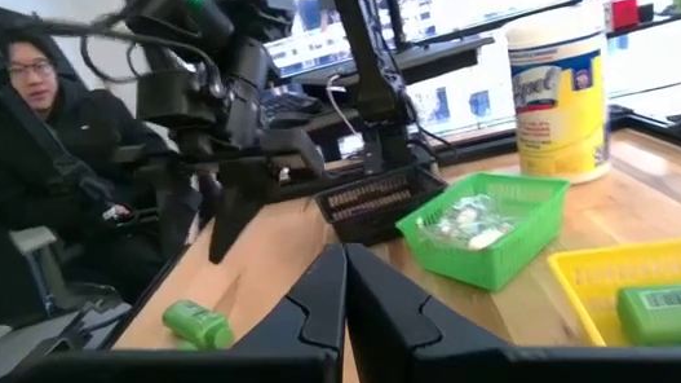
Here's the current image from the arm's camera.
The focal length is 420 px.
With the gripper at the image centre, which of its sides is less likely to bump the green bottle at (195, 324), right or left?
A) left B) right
B)
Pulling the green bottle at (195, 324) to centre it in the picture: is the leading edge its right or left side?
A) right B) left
A)
